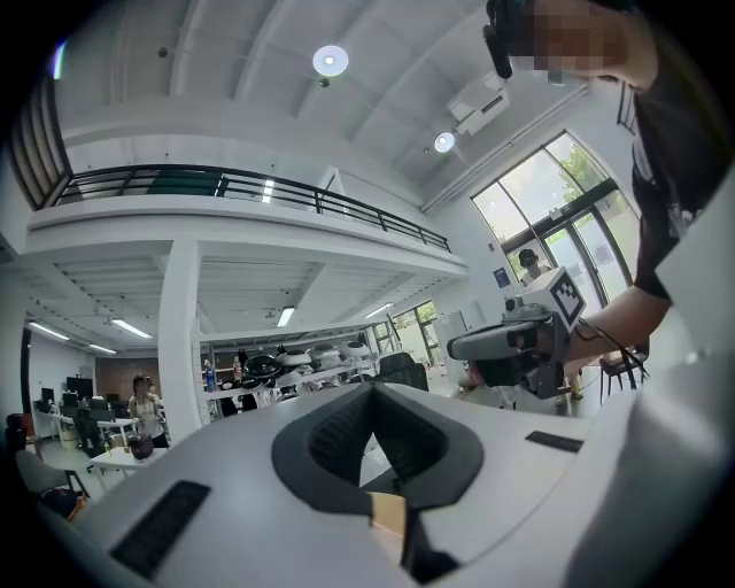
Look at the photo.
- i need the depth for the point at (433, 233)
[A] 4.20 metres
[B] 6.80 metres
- [A]
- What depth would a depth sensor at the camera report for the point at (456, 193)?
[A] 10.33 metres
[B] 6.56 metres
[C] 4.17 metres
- [C]
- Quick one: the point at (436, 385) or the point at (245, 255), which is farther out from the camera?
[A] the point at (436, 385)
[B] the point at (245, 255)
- [A]
